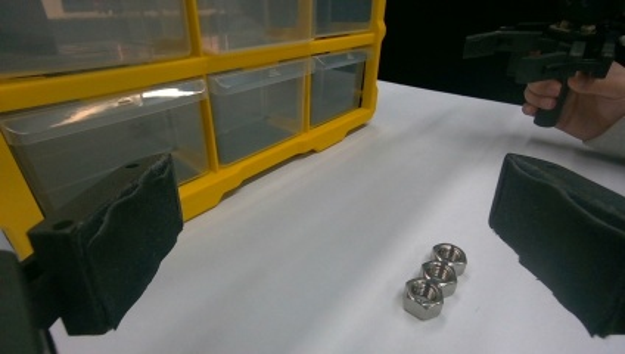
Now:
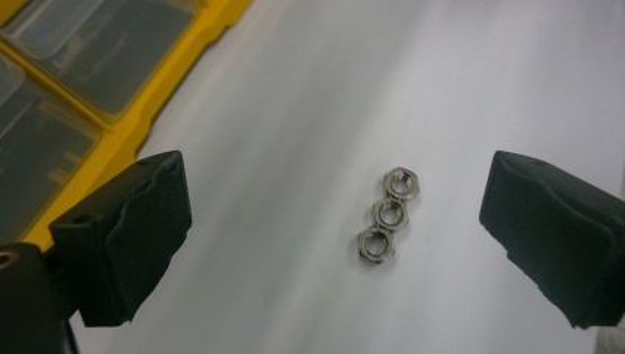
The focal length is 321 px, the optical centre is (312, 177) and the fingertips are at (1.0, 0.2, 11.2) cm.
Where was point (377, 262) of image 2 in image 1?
[425, 312]
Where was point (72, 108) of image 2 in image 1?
[207, 147]
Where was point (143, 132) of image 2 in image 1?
[235, 183]
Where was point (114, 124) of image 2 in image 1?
[221, 168]
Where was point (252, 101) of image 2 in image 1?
[323, 189]
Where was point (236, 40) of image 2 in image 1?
[318, 159]
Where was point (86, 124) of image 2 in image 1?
[204, 160]
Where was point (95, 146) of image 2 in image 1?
[199, 176]
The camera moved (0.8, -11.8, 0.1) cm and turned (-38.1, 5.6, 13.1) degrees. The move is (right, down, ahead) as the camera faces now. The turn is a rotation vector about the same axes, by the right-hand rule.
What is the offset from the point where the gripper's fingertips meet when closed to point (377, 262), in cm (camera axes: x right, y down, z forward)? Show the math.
Same point in image 1: (425, 312)
Lens distortion: small
With the camera's turn undone = (425, 312) rotated by (38.1, -5.6, -13.1) degrees = (390, 66)
Disparity in y = 66 − 262 = -196 px
Pixels from centre = 66 − 177 = -111 px
Depth = (focal length × move down − pixels from centre × move ahead) ÷ disparity = (321 × (-11.8) − (-111) × 0.1) ÷ (-196) = (-3787.8 − (-11.1)) ÷ (-196) = -3776.7 ÷ (-196) = 19.3 cm
Right of the camera = (x − centre x) × depth ÷ focal length = (377 − 312) × 19.3 ÷ 321 = 3.9 cm
Down from the camera = (y − centre y) × depth ÷ focal length = (262 − 177) × 19.3 ÷ 321 = 5.1 cm
From the fingertips = (right, down, depth) − fingertips = (3.9, 5.1, 19.3) − (1.0, 0.2, 11.2) = (2.9, 4.9, 8.1) cm
Between the fingers? no
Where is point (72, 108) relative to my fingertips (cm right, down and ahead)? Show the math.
Same point in image 1: (207, 147)
Lens distortion: small
With the camera's turn undone = (207, 147) rotated by (38.1, -5.6, -13.1) degrees = (91, -87)
Disparity in y = -87 − 108 = -195 px
Pixels from centre = -87 − 177 = -264 px
Depth = (focal length × move down − pixels from centre × move ahead) ÷ disparity = (321 × (-11.8) − (-264) × 0.1) ÷ (-195) = (-3787.8 − (-26.4)) ÷ (-195) = -3761.4 ÷ (-195) = 19.3 cm
Right of the camera ≈ -14.6 cm
Down from the camera ≈ -4.2 cm
From the fingertips = (right, down, depth) − fingertips = (-14.6, -4.2, 19.3) − (1.0, 0.2, 11.2) = (-15.6, -4.4, 8.1) cm
Between the fingers? no
